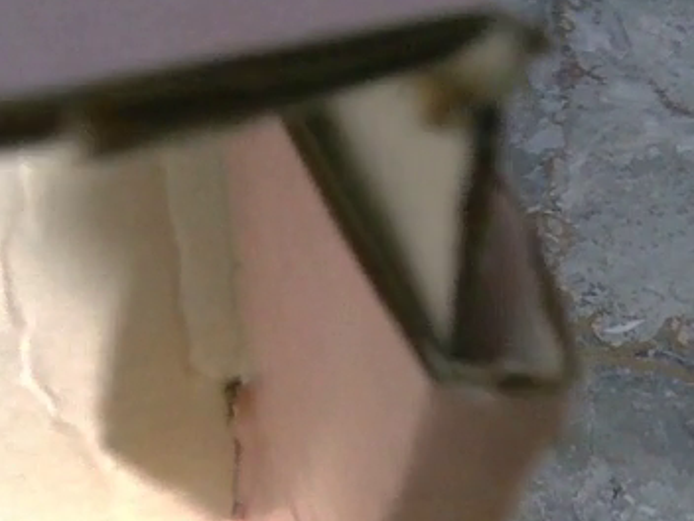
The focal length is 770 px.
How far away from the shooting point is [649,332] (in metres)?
0.181

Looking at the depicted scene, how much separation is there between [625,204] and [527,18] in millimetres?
55

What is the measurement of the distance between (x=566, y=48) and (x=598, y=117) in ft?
0.068

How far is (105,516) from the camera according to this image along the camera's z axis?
0.119m

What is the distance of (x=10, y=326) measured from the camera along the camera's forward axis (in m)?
0.114

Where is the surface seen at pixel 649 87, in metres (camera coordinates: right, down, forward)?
(0.078, -0.044, 0.209)

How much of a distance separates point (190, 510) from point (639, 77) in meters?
0.160

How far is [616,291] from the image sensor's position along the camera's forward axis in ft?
0.602

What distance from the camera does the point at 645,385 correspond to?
0.176 m

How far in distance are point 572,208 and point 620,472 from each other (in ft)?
0.207

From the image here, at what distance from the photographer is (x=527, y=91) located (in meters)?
0.200

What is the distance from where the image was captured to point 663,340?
0.181 metres

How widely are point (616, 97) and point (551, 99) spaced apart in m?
0.018

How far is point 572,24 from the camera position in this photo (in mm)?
211

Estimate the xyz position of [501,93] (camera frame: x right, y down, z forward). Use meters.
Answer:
(0.038, -0.041, 0.196)

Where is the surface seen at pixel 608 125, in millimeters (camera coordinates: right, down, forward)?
(66, -34, 201)

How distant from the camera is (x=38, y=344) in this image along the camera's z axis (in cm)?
11.5
